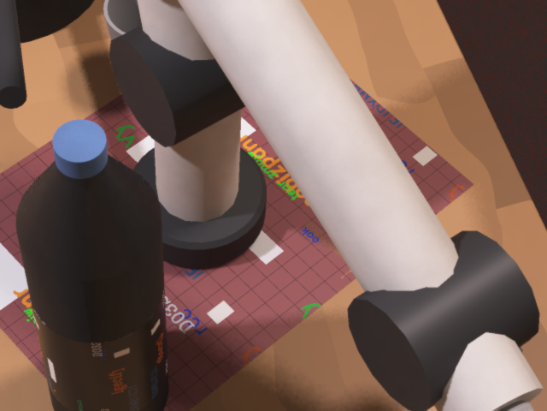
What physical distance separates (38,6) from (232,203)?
0.26 m

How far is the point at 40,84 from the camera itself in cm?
118.1

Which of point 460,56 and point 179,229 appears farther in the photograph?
point 460,56

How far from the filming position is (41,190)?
2.613 feet

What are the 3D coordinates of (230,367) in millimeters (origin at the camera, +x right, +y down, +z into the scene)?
(-33, 123, 1036)

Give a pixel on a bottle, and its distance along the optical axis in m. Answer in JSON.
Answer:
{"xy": [96, 276], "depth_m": 0.804}

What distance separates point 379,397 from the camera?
102.8 cm

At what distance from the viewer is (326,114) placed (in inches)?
33.11

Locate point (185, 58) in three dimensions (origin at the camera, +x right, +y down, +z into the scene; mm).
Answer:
(-59, -98, 913)

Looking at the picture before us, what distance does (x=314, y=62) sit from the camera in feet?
2.77

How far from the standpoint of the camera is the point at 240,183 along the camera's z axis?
1.09 metres

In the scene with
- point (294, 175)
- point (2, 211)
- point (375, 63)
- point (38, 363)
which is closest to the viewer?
point (294, 175)

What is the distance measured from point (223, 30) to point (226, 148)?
17.5 centimetres

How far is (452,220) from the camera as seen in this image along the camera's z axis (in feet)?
3.68

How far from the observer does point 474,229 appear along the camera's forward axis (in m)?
1.12

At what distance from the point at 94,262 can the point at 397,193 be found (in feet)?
0.64

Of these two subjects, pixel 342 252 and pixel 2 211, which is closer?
pixel 342 252

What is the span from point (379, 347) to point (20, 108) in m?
0.44
